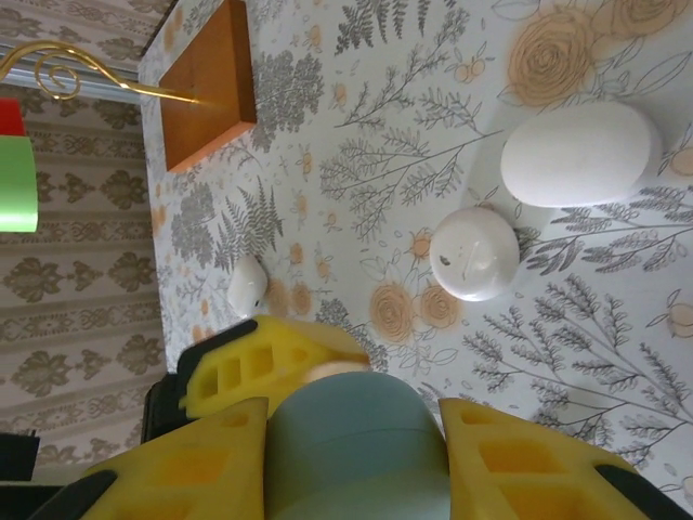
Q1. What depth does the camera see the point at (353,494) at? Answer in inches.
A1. 3.0 inches

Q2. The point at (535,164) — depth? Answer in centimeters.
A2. 18.1 centimeters

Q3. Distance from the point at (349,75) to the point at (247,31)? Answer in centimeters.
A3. 16.4 centimeters

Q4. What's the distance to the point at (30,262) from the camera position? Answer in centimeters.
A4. 63.3 centimeters

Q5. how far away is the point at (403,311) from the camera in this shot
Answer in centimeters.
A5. 28.0 centimeters

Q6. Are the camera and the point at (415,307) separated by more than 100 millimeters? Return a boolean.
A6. true

